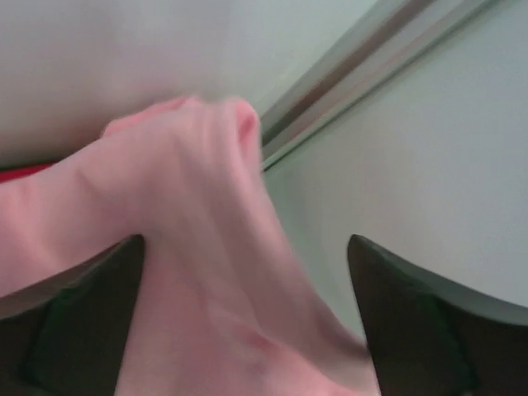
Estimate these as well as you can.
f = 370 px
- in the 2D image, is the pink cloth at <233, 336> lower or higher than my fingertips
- lower
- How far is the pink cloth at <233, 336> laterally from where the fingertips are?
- 0.5cm to the left
